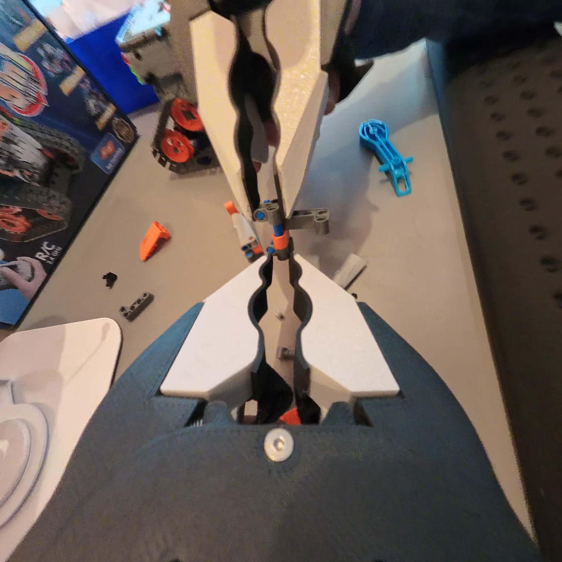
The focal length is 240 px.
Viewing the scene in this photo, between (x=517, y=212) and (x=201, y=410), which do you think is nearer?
(x=201, y=410)

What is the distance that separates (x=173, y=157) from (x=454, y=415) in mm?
347

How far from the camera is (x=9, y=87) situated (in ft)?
0.787

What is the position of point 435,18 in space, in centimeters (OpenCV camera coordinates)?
(11.9, -20.3, 18.2)

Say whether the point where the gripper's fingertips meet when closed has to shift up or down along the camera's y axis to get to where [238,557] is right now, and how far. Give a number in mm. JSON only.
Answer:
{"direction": "down", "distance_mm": 58}

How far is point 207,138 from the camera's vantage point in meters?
0.307

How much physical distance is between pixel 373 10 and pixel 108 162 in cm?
35.2

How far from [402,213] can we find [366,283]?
0.227 ft

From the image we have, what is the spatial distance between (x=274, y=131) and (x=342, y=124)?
140 mm

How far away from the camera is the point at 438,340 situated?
0.150 metres

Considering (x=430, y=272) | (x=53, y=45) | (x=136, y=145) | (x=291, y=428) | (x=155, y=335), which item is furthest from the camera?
(x=136, y=145)

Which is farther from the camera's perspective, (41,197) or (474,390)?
(41,197)

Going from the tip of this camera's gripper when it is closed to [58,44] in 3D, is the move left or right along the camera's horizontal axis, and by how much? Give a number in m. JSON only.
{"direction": "left", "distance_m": 0.258}

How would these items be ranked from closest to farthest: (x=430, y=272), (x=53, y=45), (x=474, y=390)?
1. (x=474, y=390)
2. (x=430, y=272)
3. (x=53, y=45)

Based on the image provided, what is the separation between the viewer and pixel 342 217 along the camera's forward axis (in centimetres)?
20.9

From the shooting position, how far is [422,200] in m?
0.195

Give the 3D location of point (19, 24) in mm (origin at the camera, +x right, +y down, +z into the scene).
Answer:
(-270, -265, 243)

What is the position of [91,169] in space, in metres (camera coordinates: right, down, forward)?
(-0.252, -0.148, 0.313)

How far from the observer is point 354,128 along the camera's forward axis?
0.830 ft

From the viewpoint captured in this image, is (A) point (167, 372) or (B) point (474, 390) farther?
(B) point (474, 390)

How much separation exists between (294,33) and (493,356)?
19.8cm

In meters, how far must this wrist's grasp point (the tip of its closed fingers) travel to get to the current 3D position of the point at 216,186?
0.172

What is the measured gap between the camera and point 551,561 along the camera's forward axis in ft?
0.323

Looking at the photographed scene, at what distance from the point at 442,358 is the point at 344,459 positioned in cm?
13.2

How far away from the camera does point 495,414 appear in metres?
0.128

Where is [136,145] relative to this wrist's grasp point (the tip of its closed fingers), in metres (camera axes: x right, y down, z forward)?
(-0.225, -0.195, 0.215)

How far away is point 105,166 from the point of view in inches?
12.94
